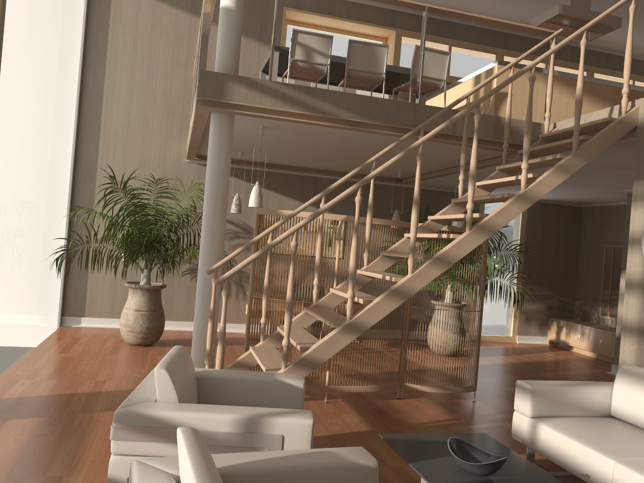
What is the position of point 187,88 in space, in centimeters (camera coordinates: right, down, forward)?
(-189, -215, 785)

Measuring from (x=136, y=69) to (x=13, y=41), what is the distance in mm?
3294

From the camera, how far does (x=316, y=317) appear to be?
4215 millimetres

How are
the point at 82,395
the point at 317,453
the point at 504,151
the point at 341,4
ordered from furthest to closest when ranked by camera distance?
the point at 341,4 > the point at 504,151 > the point at 82,395 > the point at 317,453

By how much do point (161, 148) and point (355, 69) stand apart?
10.8 ft

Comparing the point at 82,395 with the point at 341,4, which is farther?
the point at 341,4

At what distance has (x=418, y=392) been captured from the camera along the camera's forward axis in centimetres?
549

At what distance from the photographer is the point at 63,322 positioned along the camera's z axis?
7.47 metres

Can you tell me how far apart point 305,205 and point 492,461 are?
2.49m

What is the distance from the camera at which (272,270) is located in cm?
487

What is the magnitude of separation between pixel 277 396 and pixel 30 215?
11.8 feet

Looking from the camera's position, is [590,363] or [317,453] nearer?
[317,453]

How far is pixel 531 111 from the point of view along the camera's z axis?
4.09m

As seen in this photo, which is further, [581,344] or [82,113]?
[581,344]

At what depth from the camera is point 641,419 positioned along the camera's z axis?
11.4ft

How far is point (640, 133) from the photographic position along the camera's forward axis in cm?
429

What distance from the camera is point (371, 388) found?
4.97m

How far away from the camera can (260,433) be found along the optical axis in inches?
98.8

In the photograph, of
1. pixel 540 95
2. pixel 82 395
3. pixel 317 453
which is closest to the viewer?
pixel 317 453

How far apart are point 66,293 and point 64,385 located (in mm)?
3072

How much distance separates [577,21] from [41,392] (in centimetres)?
708

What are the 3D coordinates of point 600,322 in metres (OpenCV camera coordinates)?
(4.48, 1.31, 8.96)

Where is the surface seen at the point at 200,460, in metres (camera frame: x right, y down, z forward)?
(-0.34, 0.62, 1.57)
